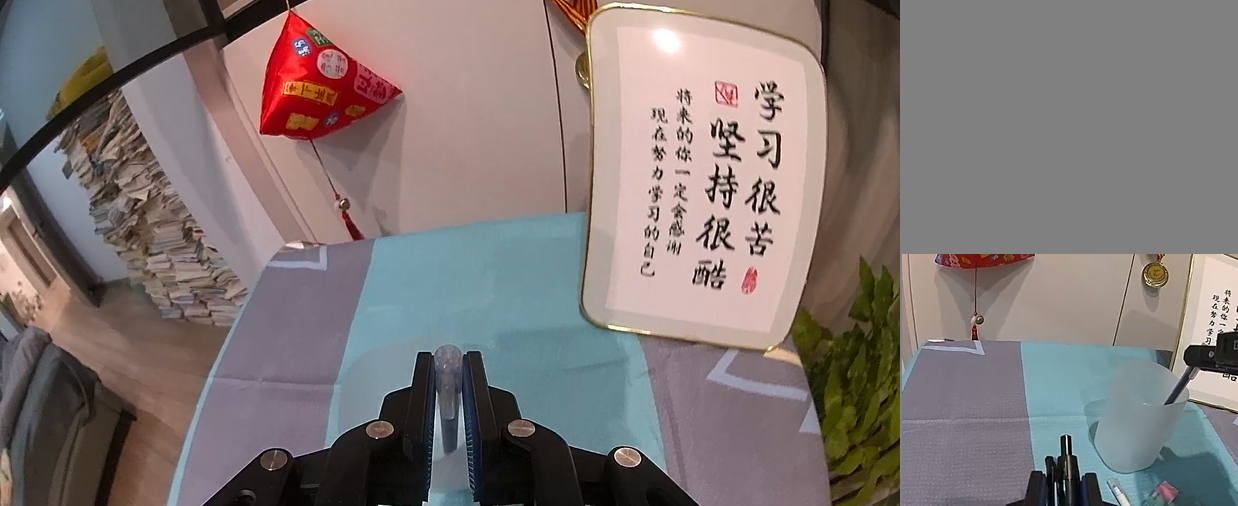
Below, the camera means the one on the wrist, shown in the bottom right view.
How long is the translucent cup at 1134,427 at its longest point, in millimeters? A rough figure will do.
117 mm
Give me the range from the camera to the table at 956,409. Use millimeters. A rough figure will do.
318 mm
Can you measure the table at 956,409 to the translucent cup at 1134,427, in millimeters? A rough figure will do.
207 mm
